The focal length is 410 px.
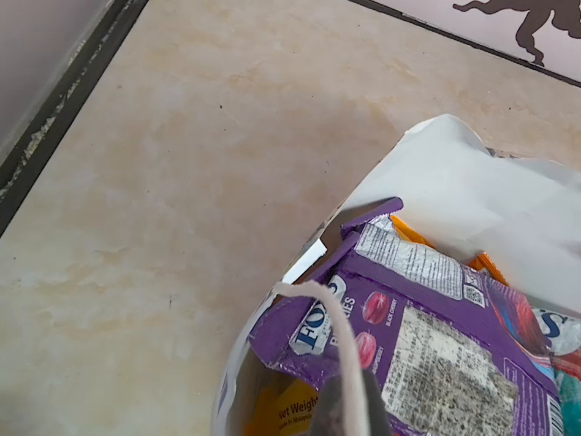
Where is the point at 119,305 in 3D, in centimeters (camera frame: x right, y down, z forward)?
(-14.0, 6.5, 38.0)

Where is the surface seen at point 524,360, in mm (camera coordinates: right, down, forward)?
(118, 66, 200)

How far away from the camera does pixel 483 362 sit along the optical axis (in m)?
0.191

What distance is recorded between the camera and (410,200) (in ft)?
0.783

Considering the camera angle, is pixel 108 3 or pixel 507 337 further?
pixel 108 3

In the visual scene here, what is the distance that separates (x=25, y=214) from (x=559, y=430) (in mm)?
421

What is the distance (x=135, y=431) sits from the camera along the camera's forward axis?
34.9 centimetres

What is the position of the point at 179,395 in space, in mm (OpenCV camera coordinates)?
(-85, 129, 361)

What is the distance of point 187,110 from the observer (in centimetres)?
46.4

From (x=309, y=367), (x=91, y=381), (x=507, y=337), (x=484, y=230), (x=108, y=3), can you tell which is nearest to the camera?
(x=309, y=367)

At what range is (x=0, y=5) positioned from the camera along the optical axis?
0.393m

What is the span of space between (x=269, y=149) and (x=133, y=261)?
0.563ft

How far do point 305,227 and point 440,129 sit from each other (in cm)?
25.9

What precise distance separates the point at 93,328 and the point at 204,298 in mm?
87

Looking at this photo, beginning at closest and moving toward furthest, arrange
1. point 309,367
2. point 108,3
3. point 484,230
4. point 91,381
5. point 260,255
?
point 309,367, point 484,230, point 91,381, point 260,255, point 108,3

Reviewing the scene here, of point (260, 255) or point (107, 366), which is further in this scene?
point (260, 255)

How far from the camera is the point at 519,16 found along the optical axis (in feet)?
1.932

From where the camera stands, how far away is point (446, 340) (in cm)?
19.3

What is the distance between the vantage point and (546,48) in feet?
2.040

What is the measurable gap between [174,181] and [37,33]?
21.1 cm

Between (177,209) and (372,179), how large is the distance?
0.828 ft

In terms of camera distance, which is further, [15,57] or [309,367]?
[15,57]

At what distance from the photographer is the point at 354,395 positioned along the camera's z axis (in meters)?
0.086
